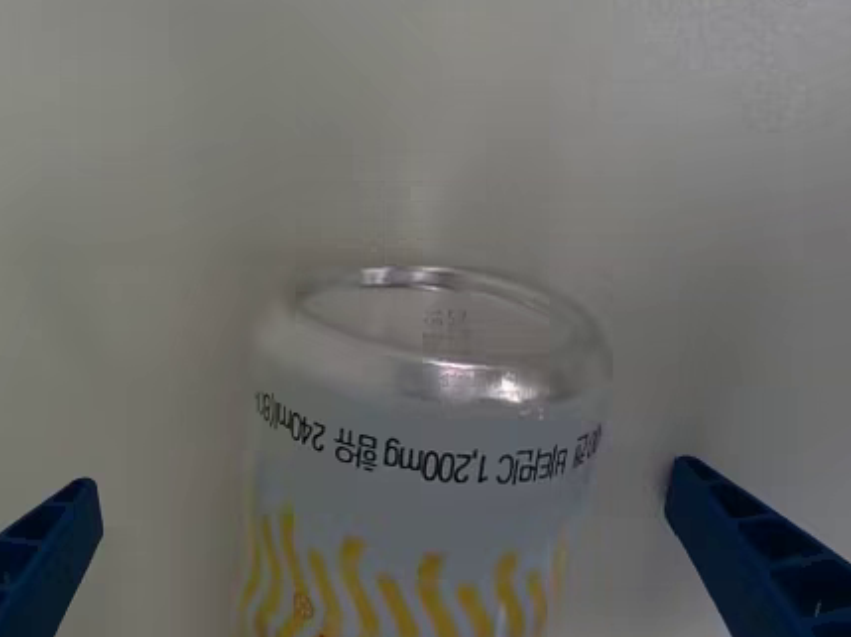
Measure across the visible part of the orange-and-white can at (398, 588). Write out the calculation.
Real size ~ 4.4 cm
Edge pixels: (240, 576), (549, 600)
Size in the image = sqrt((549 - 240)**2 + (600 - 576)**2) = 310 px
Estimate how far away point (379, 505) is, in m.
0.094
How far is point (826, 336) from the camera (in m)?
0.131
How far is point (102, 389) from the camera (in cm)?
15.8
